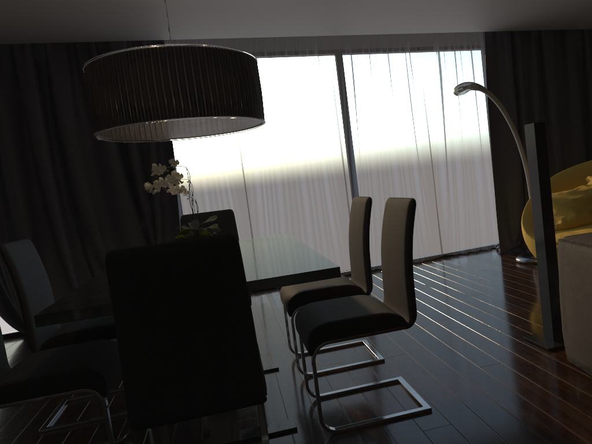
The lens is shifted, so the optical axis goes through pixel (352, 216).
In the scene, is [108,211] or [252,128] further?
[108,211]

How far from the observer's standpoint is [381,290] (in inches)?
189

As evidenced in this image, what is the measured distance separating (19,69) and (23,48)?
188 millimetres

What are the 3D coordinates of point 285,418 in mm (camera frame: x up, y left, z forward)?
(-950, 315, 2400)

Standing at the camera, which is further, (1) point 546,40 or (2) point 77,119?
(1) point 546,40

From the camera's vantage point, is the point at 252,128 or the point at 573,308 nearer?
the point at 573,308

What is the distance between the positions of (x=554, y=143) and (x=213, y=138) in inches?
156

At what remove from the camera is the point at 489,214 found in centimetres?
631

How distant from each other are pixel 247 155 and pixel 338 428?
3584 millimetres

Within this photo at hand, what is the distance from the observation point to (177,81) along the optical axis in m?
2.12

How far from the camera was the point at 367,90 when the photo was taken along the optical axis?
18.6 ft

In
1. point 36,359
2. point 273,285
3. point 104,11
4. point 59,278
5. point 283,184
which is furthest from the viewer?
point 283,184

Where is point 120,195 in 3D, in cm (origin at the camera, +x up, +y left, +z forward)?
(20, 214, 470)

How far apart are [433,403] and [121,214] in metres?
3.56

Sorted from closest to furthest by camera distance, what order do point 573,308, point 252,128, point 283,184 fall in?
point 573,308
point 252,128
point 283,184

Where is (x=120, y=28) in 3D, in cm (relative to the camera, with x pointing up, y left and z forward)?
(152, 187, 411)

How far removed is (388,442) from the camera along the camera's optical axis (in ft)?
6.80

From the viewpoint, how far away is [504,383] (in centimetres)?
250

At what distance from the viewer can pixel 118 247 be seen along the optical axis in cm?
477

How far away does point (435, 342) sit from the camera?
319cm

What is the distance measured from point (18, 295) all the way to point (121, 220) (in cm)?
230

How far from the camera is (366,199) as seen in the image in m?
2.96

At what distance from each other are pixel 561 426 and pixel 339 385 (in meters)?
1.13
